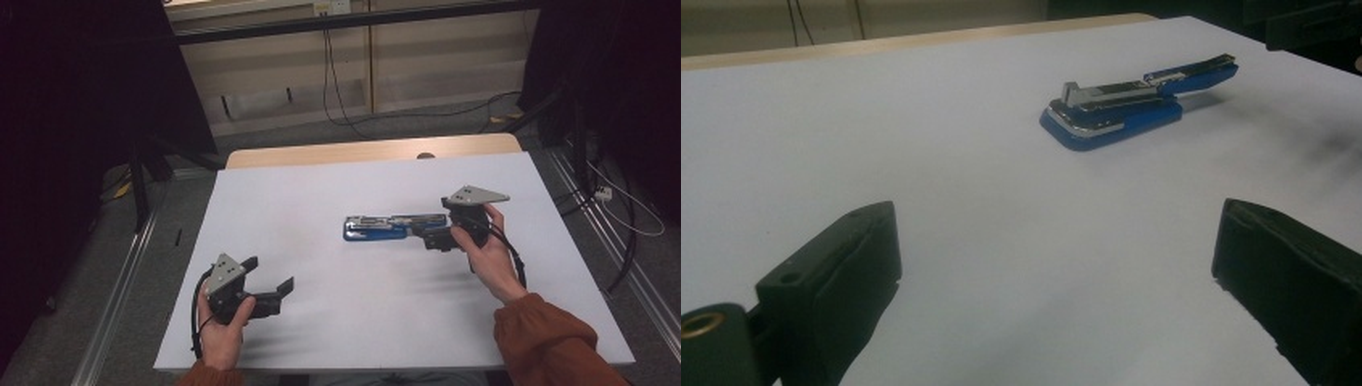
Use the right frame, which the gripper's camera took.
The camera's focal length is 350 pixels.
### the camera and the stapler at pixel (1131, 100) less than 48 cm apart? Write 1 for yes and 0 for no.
1

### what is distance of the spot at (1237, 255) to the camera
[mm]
83 mm

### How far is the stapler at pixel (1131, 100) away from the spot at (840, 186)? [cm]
23.1 cm

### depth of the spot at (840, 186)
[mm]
217 mm

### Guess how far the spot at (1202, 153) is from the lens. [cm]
28.6 cm

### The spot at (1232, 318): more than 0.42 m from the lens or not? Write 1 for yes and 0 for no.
0

